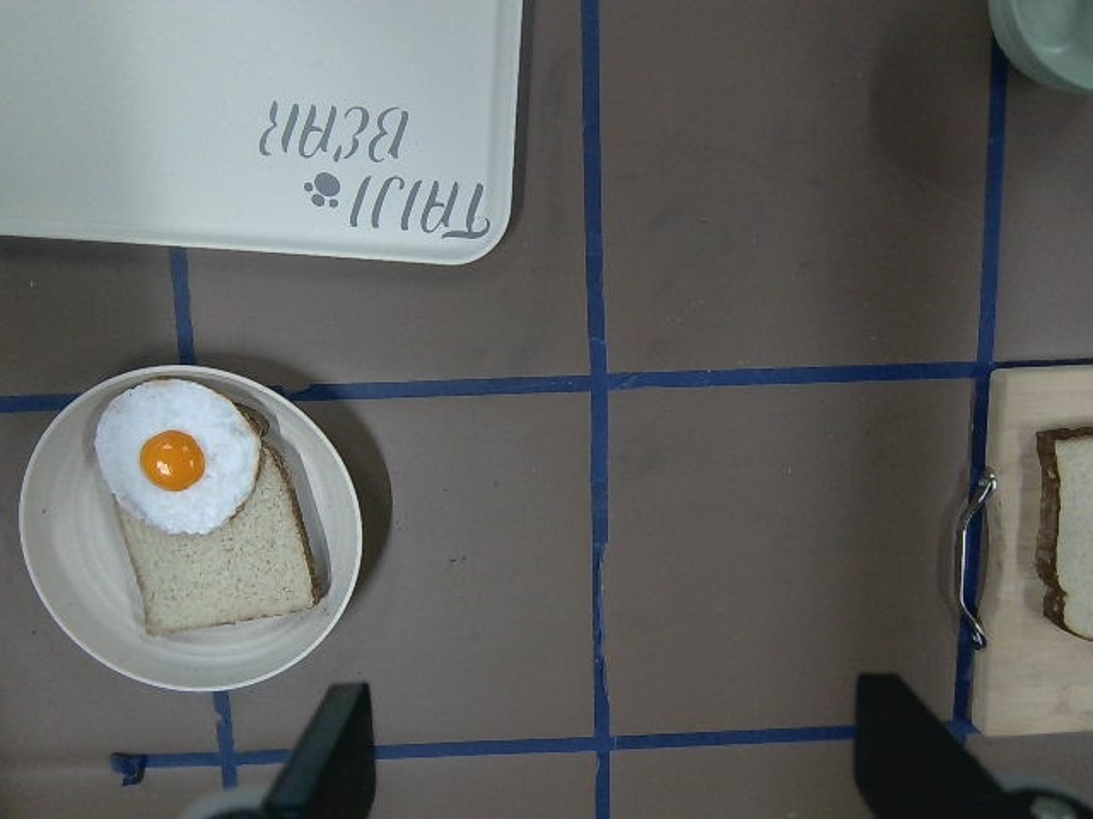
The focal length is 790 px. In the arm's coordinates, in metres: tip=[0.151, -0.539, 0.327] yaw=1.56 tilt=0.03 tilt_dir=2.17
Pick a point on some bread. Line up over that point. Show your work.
Bread: pixel (1064, 545)
Where the gripper would land: (559, 454)
Error right in the image ~ 0.299 m
Error up in the image ~ -0.058 m
Image right, in the arm's axes = (cos(yaw), sin(yaw)) = (cos(1.56), sin(1.56)) = (0.011, 1.000)
Image up, in the arm's axes = (-sin(yaw), cos(yaw)) = (-1.000, 0.011)
Move = error right * image right + error up * image up = 0.299 * (0.011, 1.000) + (-0.058) * (-1.000, 0.011) = (0.061, 0.298) m
Goal = tip + move = (0.151, -0.539) + (0.061, 0.298) = (0.212, -0.241) m
Distance to move = sqrt(0.061**2 + 0.298**2) = 0.304 m
Lined up before the move (within 0.02 m)? 0.304 >= 0.02, so no
